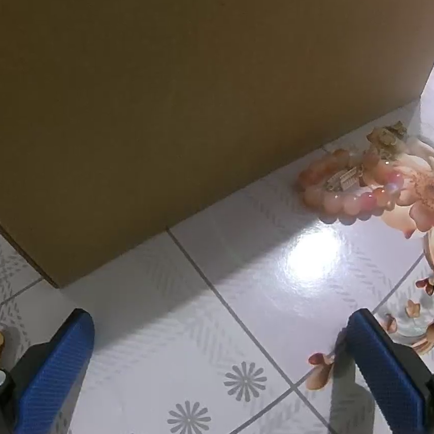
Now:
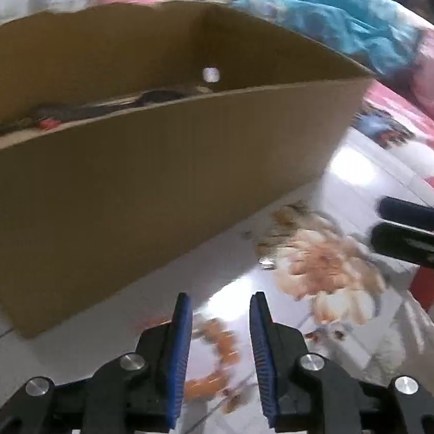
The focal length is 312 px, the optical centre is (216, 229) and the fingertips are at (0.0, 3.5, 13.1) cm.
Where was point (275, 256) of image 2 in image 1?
[377, 183]
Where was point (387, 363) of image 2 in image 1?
out of view
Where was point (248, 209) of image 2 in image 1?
[339, 130]
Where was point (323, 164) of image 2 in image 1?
[418, 88]
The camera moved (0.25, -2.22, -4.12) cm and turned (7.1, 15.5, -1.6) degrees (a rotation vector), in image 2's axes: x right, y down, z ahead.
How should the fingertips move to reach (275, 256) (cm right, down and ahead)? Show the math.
In image 1: (377, 183)
Lens distortion: too large to triangulate
Estimated depth ≈ 21.5 cm
Right of the camera = (x - centre x) · depth / focal length = (275 - 216) · 21.5 / 312 = 4.1 cm
Down from the camera = (y - centre y) · depth / focal length = (256 - 229) · 21.5 / 312 = 1.9 cm
From the fingertips = (right, down, depth) - fingertips = (4.1, 1.9, 21.5) - (0.0, 3.5, 13.1) = (4.1, -1.6, 8.4) cm
If I closed now, would that point be between the fingertips? no
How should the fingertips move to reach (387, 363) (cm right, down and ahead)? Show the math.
In image 1: out of view, so can't triangulate
Estimated depth ≈ 20.5 cm
Right of the camera ≈ 13.5 cm
Down from the camera ≈ 10.6 cm
From the fingertips = (right, down, depth) - fingertips = (13.5, 10.6, 20.5) - (0.0, 3.5, 13.1) = (13.5, 7.1, 7.4) cm
If I closed now, would that point be between the fingertips? no
